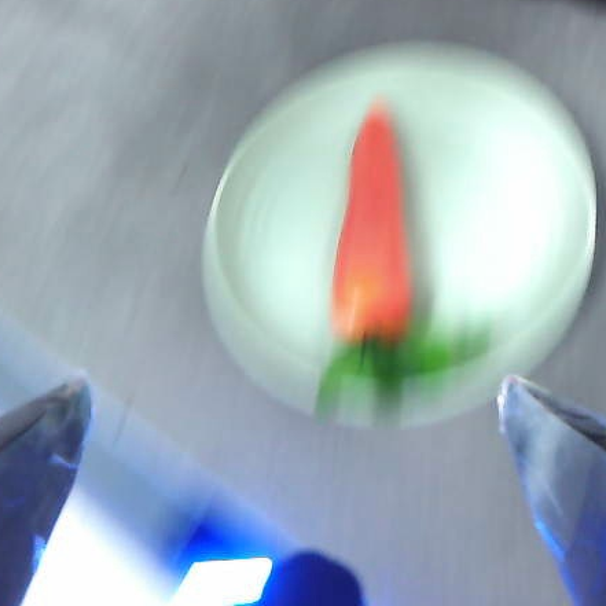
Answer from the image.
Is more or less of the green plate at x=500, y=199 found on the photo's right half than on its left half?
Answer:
more
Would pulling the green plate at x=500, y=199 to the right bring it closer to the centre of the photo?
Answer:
no
